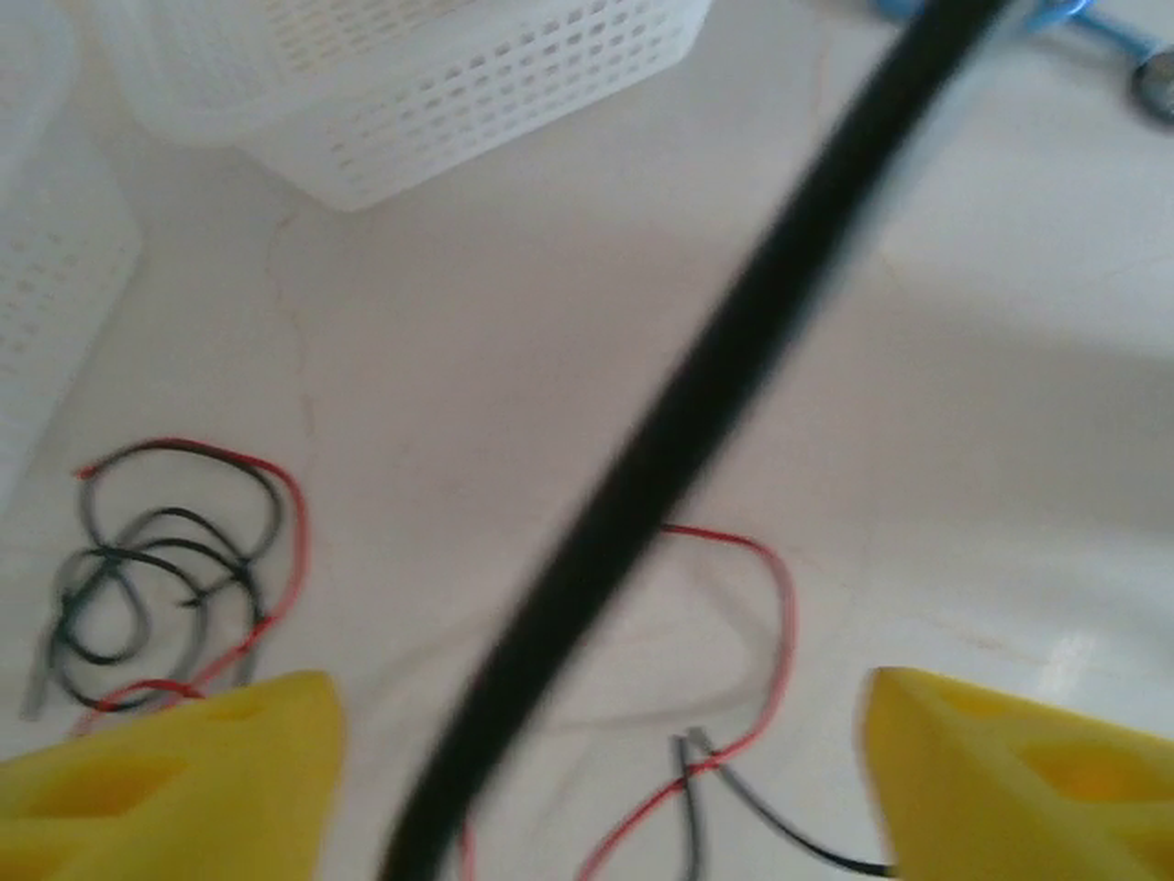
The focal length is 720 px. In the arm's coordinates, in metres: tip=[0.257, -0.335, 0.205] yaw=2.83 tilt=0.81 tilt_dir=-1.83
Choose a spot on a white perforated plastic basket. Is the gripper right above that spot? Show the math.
White perforated plastic basket: at (360, 100)
Spot straight below the gripper: (628, 711)
Error right in the image ≈ -0.083 m
Error up in the image ≈ 0.195 m
Image right, in the arm's axes = (cos(yaw), sin(yaw)) = (cos(2.83), sin(2.83)) = (-0.952, 0.307)
Image up, in the arm's axes = (-sin(yaw), cos(yaw)) = (-0.307, -0.952)
Move = error right * image right + error up * image up = -0.083 * (-0.952, 0.307) + 0.195 * (-0.307, -0.952) = (0.019, -0.211) m
Target = tip + move = (0.257, -0.335) + (0.019, -0.211) = (0.276, -0.546) m
Length of the move = sqrt(0.019^2 + (-0.211)^2) = 0.212 m
Lined up (within 0.02 m)? 0.212 >= 0.02, so no
